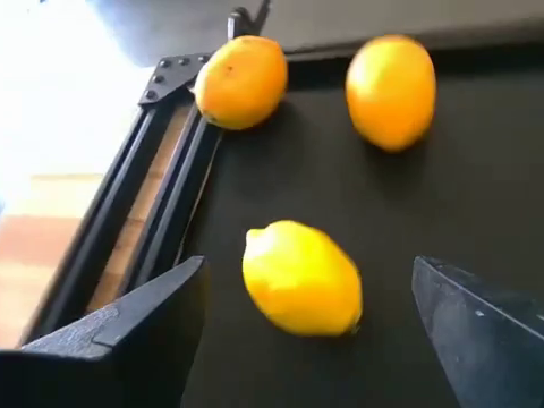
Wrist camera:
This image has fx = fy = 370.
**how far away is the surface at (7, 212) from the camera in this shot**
32.8cm

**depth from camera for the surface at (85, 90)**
40.5cm

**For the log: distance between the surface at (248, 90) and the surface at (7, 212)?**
24.7cm

